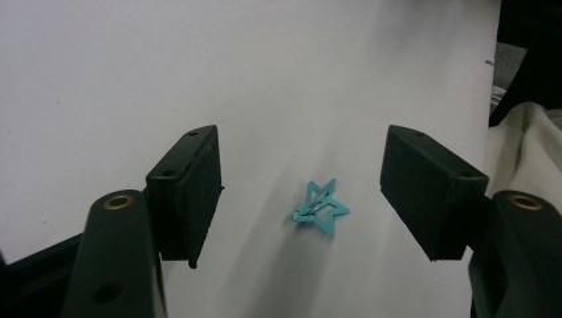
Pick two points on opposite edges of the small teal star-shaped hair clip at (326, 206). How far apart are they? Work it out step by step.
Physical span ≈ 1.8 cm
Endpoints: (306, 195), (340, 214)
Apparent span = √((340 - 306)² + (214 - 195)²) = 39 px
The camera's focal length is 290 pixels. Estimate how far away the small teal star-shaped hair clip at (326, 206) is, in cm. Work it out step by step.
Distance from the camera = focal length × physical span / apparent span = 290 × 1.8 / 39 = 13.4 cm
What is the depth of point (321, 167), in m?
0.15
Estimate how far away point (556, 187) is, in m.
0.17
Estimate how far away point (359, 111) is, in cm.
16.9
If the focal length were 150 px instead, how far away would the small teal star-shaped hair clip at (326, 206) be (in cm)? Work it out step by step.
Distance from the camera = focal length × physical span / apparent span = 150 × 1.8 / 39 = 6.9 cm
